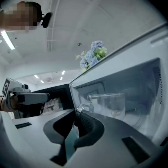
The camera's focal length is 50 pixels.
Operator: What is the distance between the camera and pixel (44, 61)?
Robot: About 202.9 centimetres.
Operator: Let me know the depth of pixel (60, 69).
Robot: About 250.5 centimetres.
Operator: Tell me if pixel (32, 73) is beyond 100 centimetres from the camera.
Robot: Yes.
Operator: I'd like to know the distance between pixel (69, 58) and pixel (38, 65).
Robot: About 183.6 centimetres.
